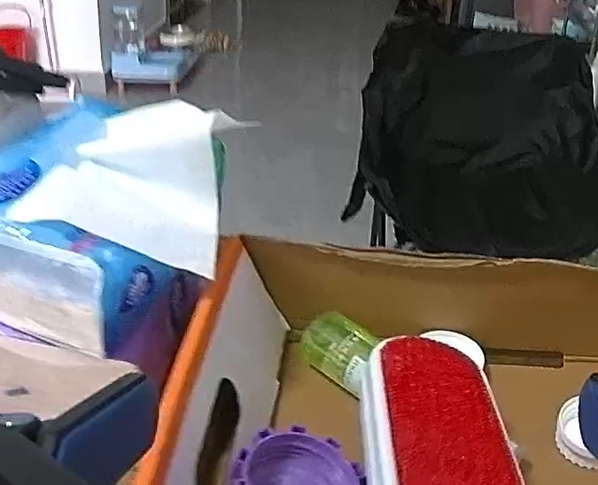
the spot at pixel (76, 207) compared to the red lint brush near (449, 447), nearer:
the red lint brush near (449, 447)
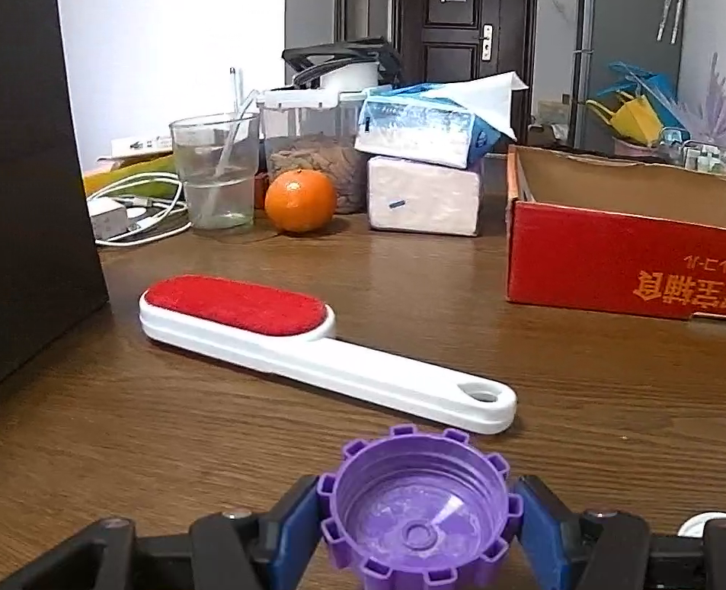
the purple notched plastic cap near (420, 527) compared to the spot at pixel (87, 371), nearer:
the purple notched plastic cap near (420, 527)
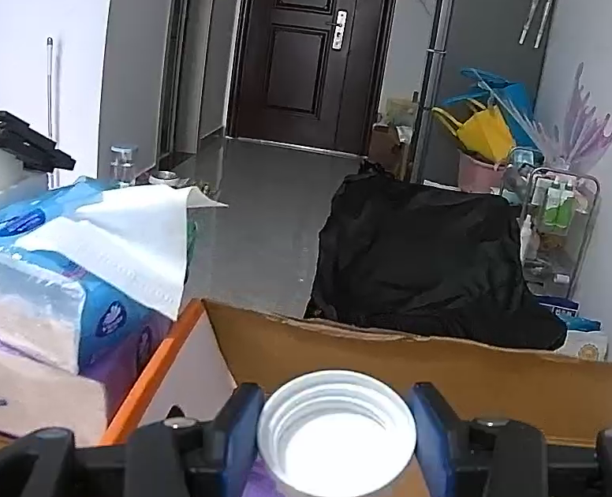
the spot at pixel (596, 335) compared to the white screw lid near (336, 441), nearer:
the white screw lid near (336, 441)
